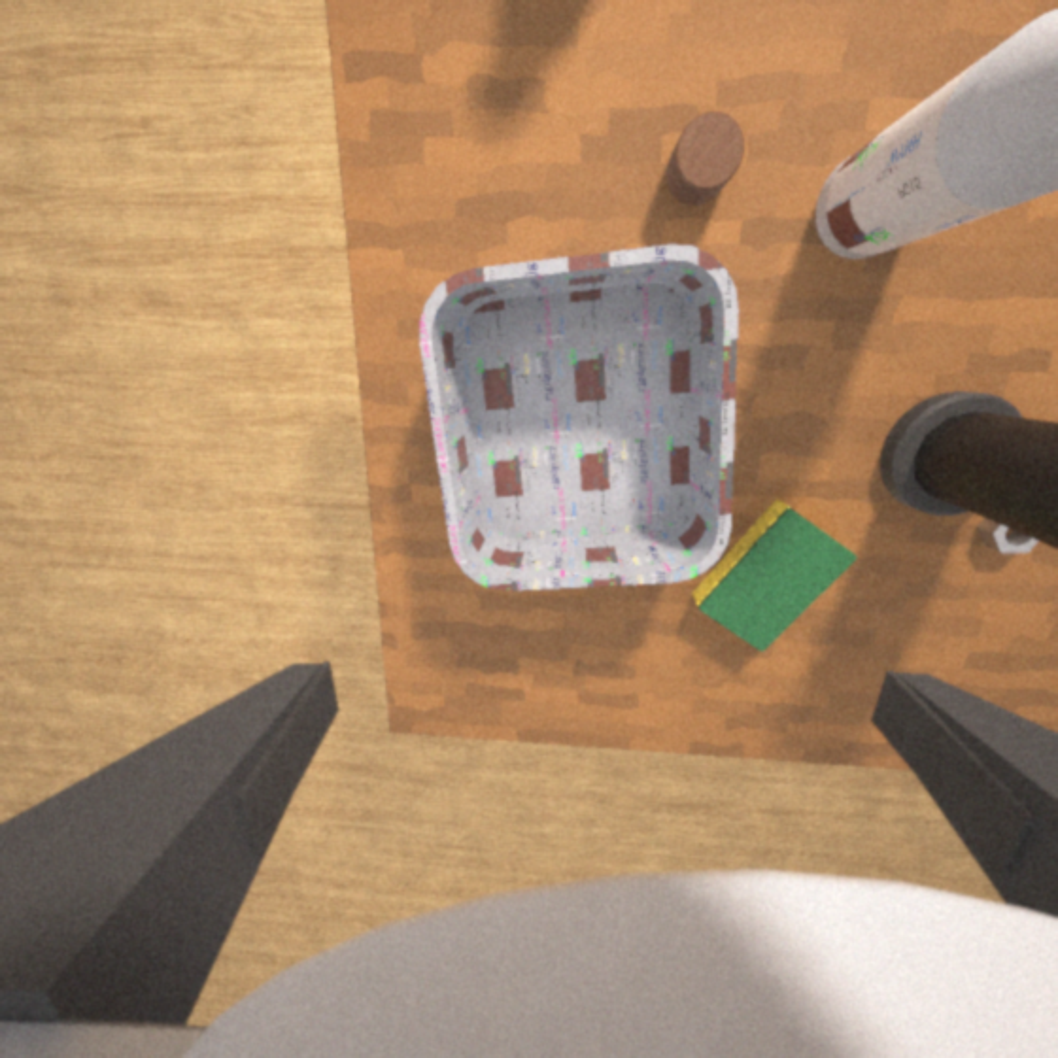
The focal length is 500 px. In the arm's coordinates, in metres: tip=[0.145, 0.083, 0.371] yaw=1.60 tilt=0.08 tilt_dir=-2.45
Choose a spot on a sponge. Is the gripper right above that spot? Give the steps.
Sponge: at (771, 577)
Going straight down, the gripper lands at: (579, 442)
Gap right in the picture ≈ 0.152 m
Gap up in the picture ≈ -0.099 m
Picture right, in the arm's axes = (cos(yaw), sin(yaw)) = (cos(1.60), sin(1.60)) = (-0.029, 1.000)
Picture up, in the arm's axes = (-sin(yaw), cos(yaw)) = (-1.000, -0.029)
Move = gap right · picture right + gap up · picture up = 0.152 · (-0.029, 1.000) + (-0.099) · (-1.000, -0.029) = (0.095, 0.155) m
Target = tip + move = (0.145, 0.083) + (0.095, 0.155) = (0.240, 0.238) m
Length of the move = √(0.095² + 0.155²) = 0.182 m
Lined up (within 0.02 m)? 0.182 ≥ 0.02, so no
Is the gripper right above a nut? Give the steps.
Nut: at (1002, 541)
Going straight down, the gripper lands at: (579, 442)
Gap right in the picture ≈ 0.321 m
Gap up in the picture ≈ -0.070 m
Picture right, in the arm's axes = (cos(yaw), sin(yaw)) = (cos(1.60), sin(1.60)) = (-0.029, 1.000)
Picture up, in the arm's axes = (-sin(yaw), cos(yaw)) = (-1.000, -0.029)
Move = gap right · picture right + gap up · picture up = 0.321 · (-0.029, 1.000) + (-0.070) · (-1.000, -0.029) = (0.061, 0.323) m
Target = tip + move = (0.145, 0.083) + (0.061, 0.323) = (0.206, 0.406) m
Length of the move = √(0.061² + 0.323²) = 0.329 m
Lined up (within 0.02 m)? 0.329 ≥ 0.02, so no
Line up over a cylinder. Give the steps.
Cylinder: at (705, 157)
Going straight down, the gripper lands at: (579, 442)
Gap right in the picture ≈ 0.071 m
Gap up in the picture ≈ 0.178 m
Picture right, in the arm's axes = (cos(yaw), sin(yaw)) = (cos(1.60), sin(1.60)) = (-0.029, 1.000)
Picture up, in the arm's axes = (-sin(yaw), cos(yaw)) = (-1.000, -0.029)
Move = gap right · picture right + gap up · picture up = 0.071 · (-0.029, 1.000) + 0.178 · (-1.000, -0.029) = (-0.180, 0.066) m
Target = tip + move = (0.145, 0.083) + (-0.180, 0.066) = (-0.035, 0.149) m
Length of the move = √((-0.180)² + 0.066²) = 0.192 m
Lined up to begin with (within 0.02 m)? 0.192 ≥ 0.02, so no
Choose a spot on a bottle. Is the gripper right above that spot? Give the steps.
Bottle: at (953, 152)
Going straight down, the gripper lands at: (579, 442)
Gap right in the picture ≈ 0.157 m
Gap up in the picture ≈ 0.146 m
Picture right, in the arm's axes = (cos(yaw), sin(yaw)) = (cos(1.60), sin(1.60)) = (-0.029, 1.000)
Picture up, in the arm's axes = (-sin(yaw), cos(yaw)) = (-1.000, -0.029)
Move = gap right · picture right + gap up · picture up = 0.157 · (-0.029, 1.000) + 0.146 · (-1.000, -0.029) = (-0.151, 0.153) m
Target = tip + move = (0.145, 0.083) + (-0.151, 0.153) = (-0.006, 0.236) m
Length of the move = √((-0.151)² + 0.153²) = 0.215 m
Lined up (within 0.02 m)? 0.215 ≥ 0.02, so no
